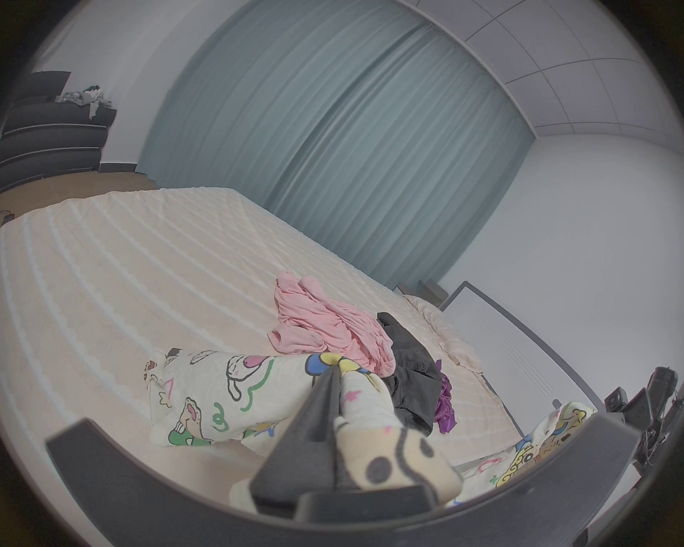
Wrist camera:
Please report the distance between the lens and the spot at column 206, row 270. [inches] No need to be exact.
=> 15 in.
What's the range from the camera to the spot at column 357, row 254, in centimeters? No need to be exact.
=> Maybe 160 cm.
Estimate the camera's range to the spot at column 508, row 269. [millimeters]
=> About 1162 mm from the camera.
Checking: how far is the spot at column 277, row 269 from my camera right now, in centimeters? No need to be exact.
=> Its depth is about 59 cm.
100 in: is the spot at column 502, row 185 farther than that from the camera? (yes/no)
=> no
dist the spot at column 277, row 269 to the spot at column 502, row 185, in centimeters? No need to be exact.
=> Roughly 224 cm in a straight line.
